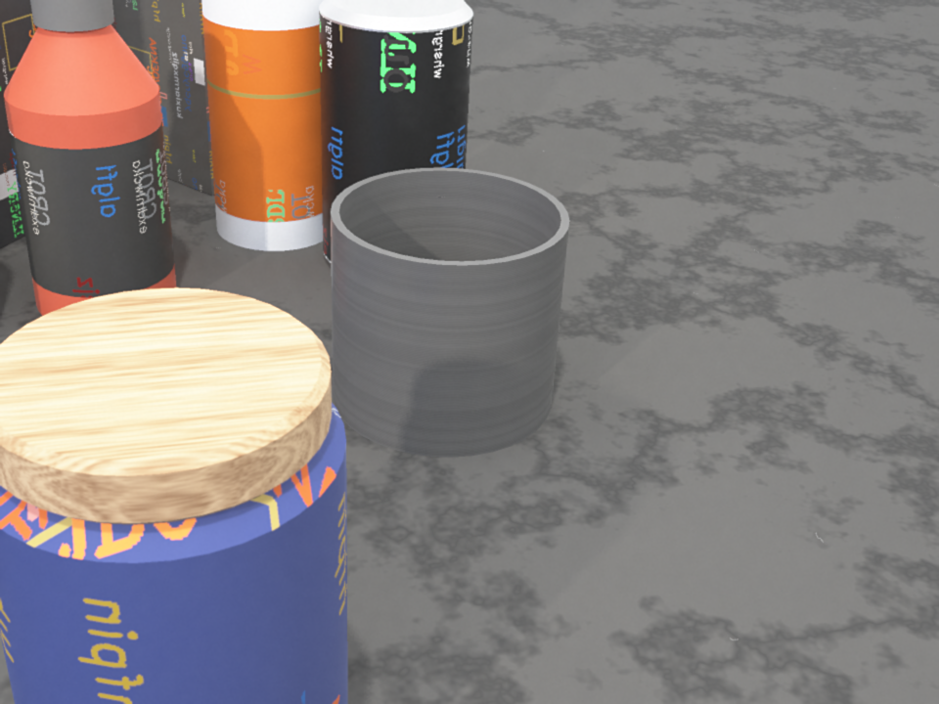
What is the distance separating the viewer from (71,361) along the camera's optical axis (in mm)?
245

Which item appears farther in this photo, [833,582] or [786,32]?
[786,32]

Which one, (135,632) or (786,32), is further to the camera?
(786,32)

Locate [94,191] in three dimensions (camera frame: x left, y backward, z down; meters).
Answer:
(0.147, -0.464, -0.063)

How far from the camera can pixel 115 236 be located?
0.477 m

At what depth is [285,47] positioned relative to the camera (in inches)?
20.44

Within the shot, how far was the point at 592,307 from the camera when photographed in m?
0.533

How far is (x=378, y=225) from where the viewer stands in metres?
0.459

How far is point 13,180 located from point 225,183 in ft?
0.321

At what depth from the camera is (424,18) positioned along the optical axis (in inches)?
19.06

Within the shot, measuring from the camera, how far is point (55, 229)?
472mm

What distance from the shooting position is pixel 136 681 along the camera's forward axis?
0.238 meters

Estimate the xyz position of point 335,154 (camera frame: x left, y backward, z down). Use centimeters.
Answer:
(5.9, -51.9, -8.7)

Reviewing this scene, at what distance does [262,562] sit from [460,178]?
254 millimetres

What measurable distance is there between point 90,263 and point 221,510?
28.0 cm

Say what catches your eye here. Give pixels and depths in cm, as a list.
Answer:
- mug (446, 321): 39.9 cm
- jar (171, 506): 22.1 cm

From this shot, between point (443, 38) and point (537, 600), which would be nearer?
point (537, 600)
